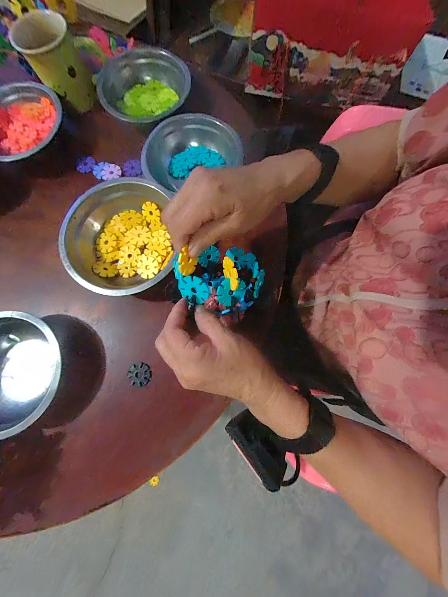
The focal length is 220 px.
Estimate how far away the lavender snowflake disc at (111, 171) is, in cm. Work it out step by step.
Edge pixels: (101, 171), (122, 171)
True size ≈ 3.4 cm
Size in the image = 122 - 101 = 21 px
Depth = focal length · true size / size in the image = 220 · 3.4 / 21 = 35.6 cm
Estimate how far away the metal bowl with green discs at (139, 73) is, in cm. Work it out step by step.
Edge pixels: (95, 85), (191, 85)
True size ≈ 15.8 cm
Size in the image = 191 - 95 = 96 px
Depth = focal length · true size / size in the image = 220 · 15.8 / 96 = 36.2 cm
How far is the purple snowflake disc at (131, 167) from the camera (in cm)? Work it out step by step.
Edge pixels: (122, 169), (141, 169)
True size ≈ 3.2 cm
Size in the image = 141 - 122 = 19 px
Depth = focal length · true size / size in the image = 220 · 3.2 / 19 = 37.1 cm
